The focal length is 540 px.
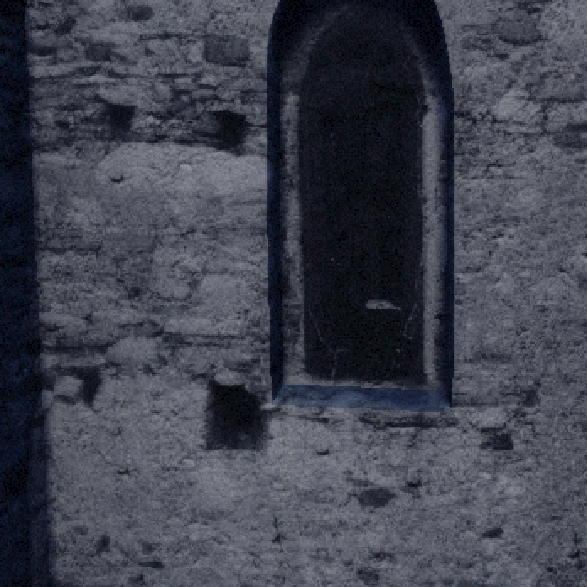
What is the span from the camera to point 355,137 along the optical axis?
3.38 meters

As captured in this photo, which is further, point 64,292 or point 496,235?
point 64,292

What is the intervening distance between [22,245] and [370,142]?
7.08 feet

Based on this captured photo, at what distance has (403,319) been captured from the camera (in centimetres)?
350

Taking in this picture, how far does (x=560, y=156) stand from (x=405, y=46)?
3.90ft

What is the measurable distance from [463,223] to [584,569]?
7.13 feet

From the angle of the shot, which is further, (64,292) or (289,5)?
(64,292)

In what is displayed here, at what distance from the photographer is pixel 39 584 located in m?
3.64

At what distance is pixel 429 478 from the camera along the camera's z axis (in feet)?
10.6

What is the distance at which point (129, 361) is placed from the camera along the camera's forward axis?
344 centimetres

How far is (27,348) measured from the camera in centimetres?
341

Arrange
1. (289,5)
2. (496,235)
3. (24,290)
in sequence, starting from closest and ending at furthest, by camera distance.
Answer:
1. (496,235)
2. (289,5)
3. (24,290)

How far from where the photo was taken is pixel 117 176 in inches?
129

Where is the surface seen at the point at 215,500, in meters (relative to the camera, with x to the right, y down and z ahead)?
(-0.45, 1.25, 3.47)

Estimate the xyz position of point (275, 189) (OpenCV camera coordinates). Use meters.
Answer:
(-0.10, -0.66, 3.38)

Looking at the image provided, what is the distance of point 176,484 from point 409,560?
4.88ft

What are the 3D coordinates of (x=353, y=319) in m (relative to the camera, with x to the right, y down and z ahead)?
(0.41, 0.16, 3.56)

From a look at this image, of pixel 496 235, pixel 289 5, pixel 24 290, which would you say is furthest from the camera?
pixel 24 290

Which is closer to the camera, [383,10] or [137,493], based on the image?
[383,10]

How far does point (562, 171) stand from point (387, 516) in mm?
2272

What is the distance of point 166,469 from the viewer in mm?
3497

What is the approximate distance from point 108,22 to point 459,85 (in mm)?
2050

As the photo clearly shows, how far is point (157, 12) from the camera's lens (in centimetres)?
310
